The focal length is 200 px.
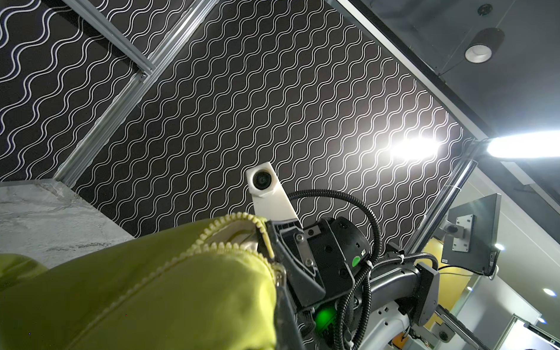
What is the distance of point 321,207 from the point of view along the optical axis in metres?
0.627

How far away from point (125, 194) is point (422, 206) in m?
0.909

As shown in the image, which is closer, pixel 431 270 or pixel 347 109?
pixel 431 270

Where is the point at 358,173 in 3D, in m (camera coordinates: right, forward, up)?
(0.244, 0.627, 0.005)

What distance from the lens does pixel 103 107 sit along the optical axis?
1.672ft

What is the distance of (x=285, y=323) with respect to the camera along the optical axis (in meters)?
0.072

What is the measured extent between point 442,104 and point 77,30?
96.0cm

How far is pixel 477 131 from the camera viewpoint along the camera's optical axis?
648 millimetres

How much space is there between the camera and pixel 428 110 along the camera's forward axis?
0.638 metres

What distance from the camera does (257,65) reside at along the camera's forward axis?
59.0 cm

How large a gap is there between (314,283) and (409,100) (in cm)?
68.1

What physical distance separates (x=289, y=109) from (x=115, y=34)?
43.7 centimetres

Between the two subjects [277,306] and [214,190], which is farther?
[214,190]

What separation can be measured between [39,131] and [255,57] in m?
0.543

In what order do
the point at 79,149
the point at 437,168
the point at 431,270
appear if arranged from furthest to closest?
the point at 437,168
the point at 79,149
the point at 431,270

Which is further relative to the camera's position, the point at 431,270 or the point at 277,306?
the point at 431,270

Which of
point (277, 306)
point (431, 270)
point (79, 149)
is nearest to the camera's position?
point (277, 306)

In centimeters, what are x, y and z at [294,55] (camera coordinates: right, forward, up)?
(4.3, 59.6, 34.2)

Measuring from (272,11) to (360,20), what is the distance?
0.299m

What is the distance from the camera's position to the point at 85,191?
547 millimetres

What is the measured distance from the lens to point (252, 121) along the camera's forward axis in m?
0.596

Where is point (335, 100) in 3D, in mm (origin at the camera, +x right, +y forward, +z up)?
(170, 609, 216)

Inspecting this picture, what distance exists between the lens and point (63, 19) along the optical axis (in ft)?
1.100
